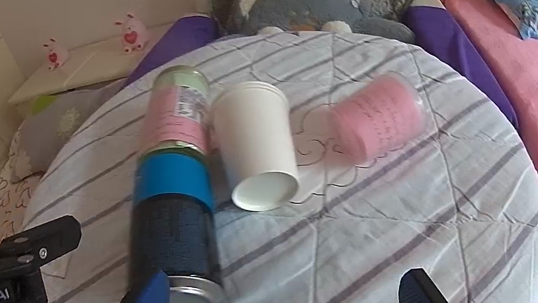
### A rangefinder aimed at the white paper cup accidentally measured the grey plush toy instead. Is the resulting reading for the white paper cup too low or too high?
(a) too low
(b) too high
b

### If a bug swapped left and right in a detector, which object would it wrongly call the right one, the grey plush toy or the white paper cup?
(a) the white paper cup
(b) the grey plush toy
a

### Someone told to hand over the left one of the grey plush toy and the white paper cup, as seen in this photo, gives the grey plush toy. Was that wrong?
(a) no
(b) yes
b

